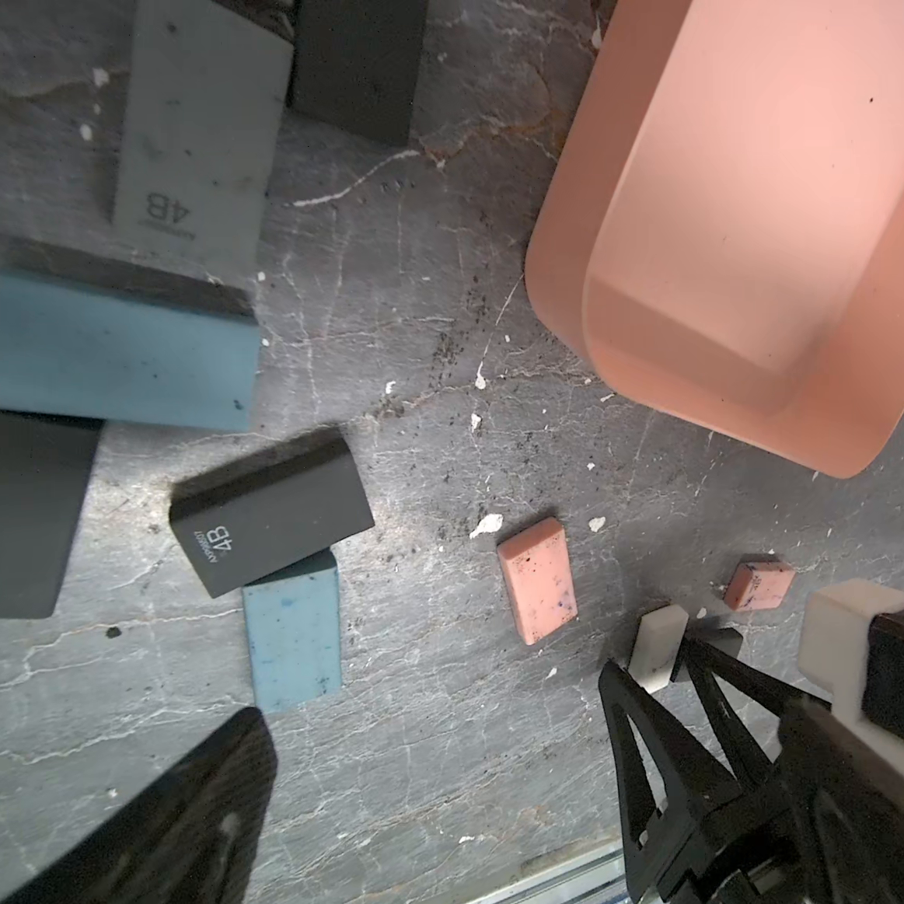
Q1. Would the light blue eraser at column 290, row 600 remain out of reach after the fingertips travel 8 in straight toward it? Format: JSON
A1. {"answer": false}

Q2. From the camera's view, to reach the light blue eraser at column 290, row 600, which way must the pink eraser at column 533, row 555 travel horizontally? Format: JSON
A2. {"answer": "left"}

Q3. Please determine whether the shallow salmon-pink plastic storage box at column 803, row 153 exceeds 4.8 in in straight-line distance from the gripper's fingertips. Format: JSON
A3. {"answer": true}

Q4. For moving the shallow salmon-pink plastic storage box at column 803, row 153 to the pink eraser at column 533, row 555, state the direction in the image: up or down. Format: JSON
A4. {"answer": "down"}

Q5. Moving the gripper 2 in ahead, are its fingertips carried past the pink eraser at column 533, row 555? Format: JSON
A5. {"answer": false}

